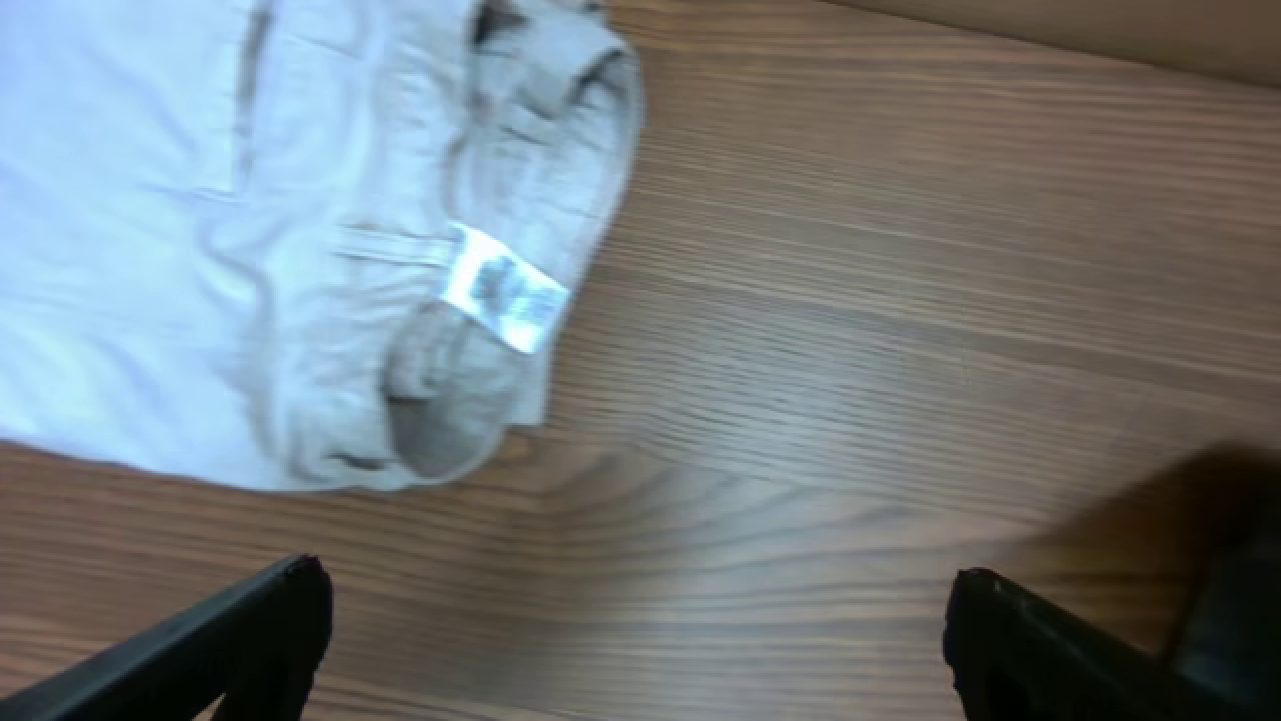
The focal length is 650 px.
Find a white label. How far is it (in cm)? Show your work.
Location: (501, 291)
Edge pixels: (459, 261), (551, 327)
Size in the image = sqrt((551 - 459)^2 + (327 - 261)^2) = 113 px
Real size: about 5.0 cm
Distance from the camera = focal length * real size / size in the image = 650 * 5.0 / 113 = 28.8 cm
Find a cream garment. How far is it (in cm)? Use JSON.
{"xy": [255, 147], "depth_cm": 26.6}
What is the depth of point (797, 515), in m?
0.313
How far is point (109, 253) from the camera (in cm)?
25.5
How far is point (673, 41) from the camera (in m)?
0.339
